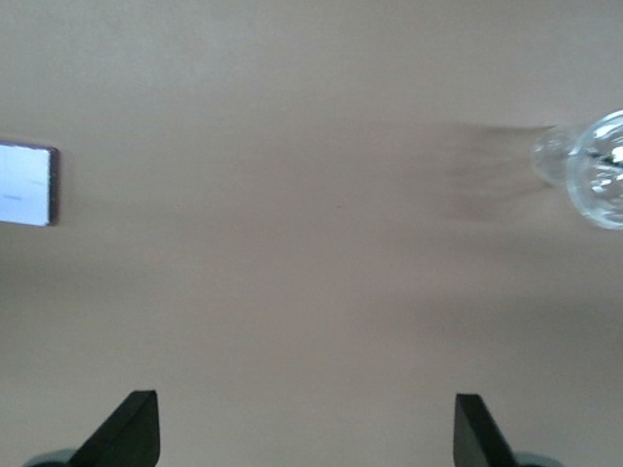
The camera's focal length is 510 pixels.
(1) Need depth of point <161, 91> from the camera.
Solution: 537 millimeters.
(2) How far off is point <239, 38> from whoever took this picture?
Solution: 518 millimeters.
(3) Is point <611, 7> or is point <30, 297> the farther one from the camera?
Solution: Point <30, 297>.
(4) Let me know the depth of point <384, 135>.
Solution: 529 millimeters.
